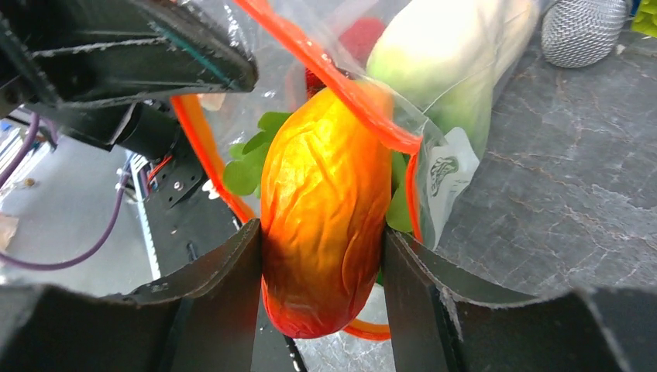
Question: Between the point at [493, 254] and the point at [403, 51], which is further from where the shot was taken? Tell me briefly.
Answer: The farther one is the point at [493, 254].

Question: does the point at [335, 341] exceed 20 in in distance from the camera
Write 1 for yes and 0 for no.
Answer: 0

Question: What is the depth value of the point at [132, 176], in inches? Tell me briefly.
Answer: It's 18.6 in away.

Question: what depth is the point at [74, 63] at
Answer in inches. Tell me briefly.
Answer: I'd estimate 5.4 in.

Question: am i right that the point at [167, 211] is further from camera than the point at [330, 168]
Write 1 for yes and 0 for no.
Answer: 1

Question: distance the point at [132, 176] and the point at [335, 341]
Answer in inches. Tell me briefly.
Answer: Close to 14.8 in.

